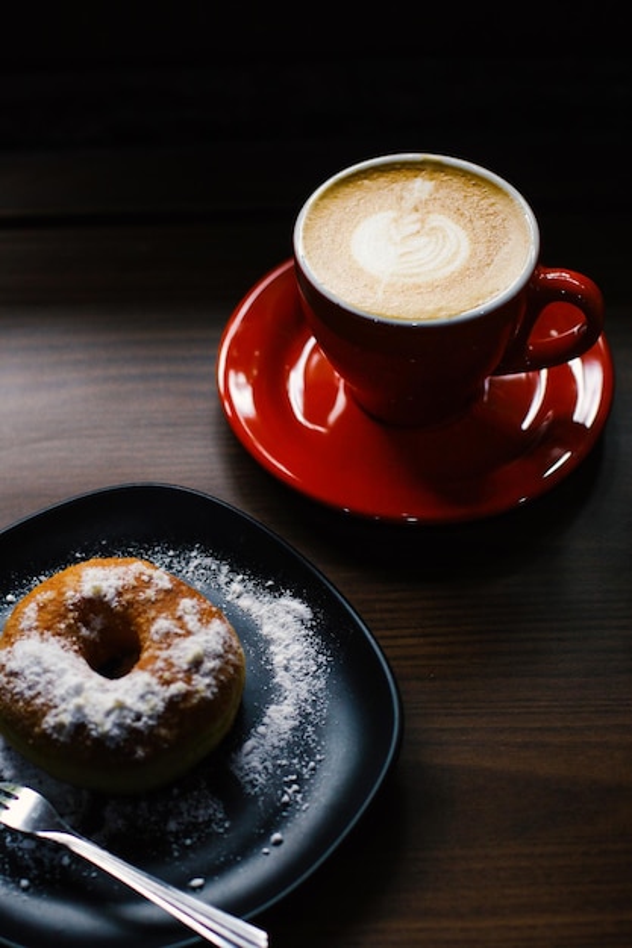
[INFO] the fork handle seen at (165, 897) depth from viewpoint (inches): 20.4
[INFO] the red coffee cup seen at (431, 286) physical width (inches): 4.0
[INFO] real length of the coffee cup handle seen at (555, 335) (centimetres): 4.8
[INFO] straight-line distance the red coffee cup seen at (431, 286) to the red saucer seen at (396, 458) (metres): 0.072
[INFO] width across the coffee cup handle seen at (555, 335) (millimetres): 31
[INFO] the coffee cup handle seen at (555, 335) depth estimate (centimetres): 66.5
